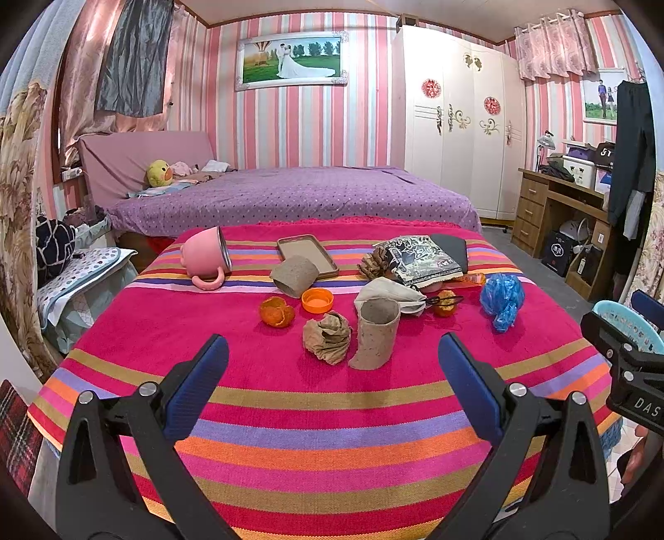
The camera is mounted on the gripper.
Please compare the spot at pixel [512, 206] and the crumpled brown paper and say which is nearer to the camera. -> crumpled brown paper
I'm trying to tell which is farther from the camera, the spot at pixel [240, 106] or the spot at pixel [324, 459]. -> spot at pixel [240, 106]
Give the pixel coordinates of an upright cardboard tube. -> [375, 334]
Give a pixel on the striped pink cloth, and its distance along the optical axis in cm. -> [290, 398], 19.6 centimeters
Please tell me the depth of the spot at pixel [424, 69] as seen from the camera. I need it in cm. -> 189.6
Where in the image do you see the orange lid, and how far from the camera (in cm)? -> [317, 299], 33.5 centimeters
